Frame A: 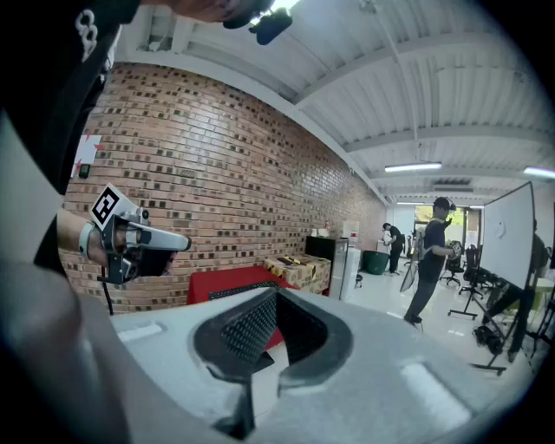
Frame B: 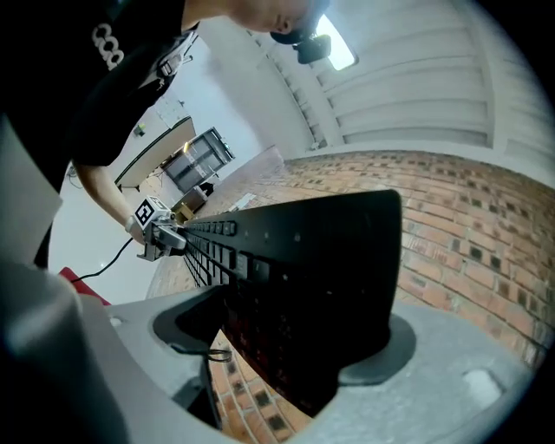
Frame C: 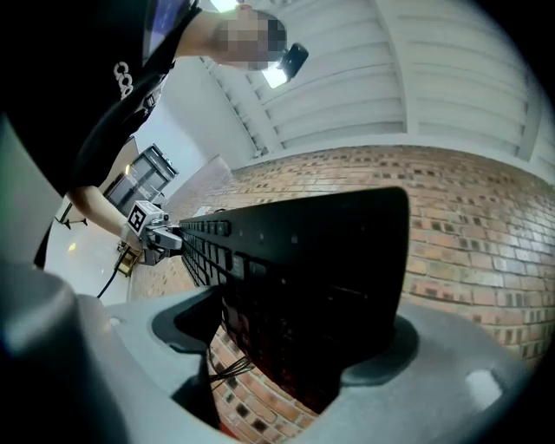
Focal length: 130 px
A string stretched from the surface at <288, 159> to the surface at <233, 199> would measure 2.2 feet.
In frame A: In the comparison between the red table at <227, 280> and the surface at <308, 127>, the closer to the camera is the red table at <227, 280>.
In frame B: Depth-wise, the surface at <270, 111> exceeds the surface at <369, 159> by 2.3 feet.
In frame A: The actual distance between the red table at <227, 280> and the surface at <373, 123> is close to 9.5 feet.
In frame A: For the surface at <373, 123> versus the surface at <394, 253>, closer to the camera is the surface at <373, 123>.
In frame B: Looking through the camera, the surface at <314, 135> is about 4.4 feet away.
